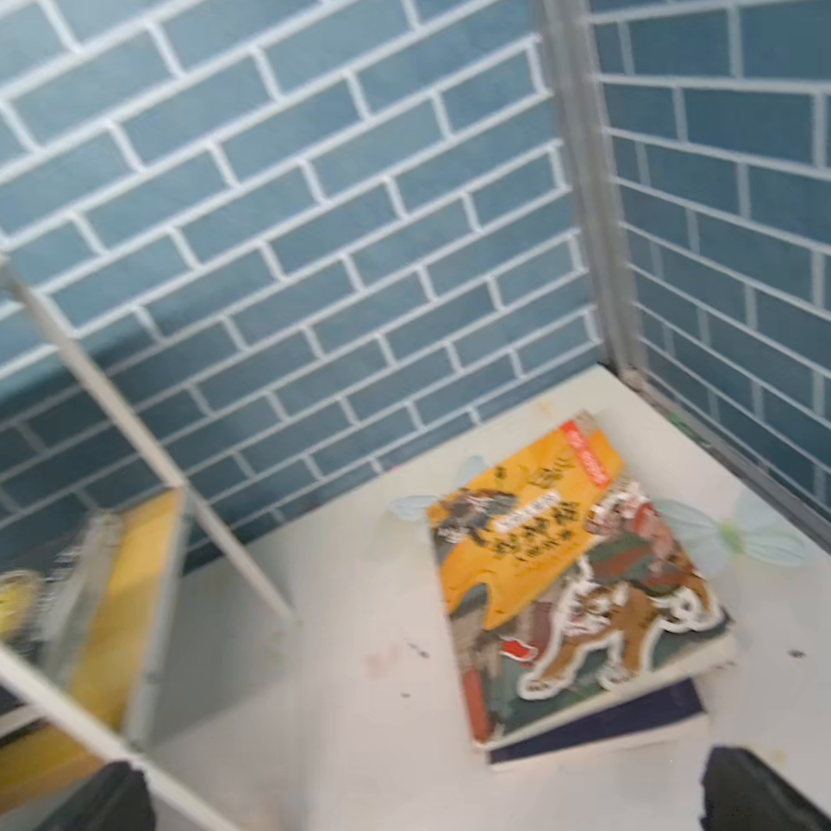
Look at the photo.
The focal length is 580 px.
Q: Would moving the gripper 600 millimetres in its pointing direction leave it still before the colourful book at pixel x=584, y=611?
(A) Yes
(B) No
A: (B) No
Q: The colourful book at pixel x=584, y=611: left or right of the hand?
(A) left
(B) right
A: (B) right
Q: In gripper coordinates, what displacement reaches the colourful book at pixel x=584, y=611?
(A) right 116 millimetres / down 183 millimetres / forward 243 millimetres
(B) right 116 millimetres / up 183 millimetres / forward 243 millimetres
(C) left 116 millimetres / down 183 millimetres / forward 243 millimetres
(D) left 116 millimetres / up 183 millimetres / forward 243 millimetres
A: (A) right 116 millimetres / down 183 millimetres / forward 243 millimetres
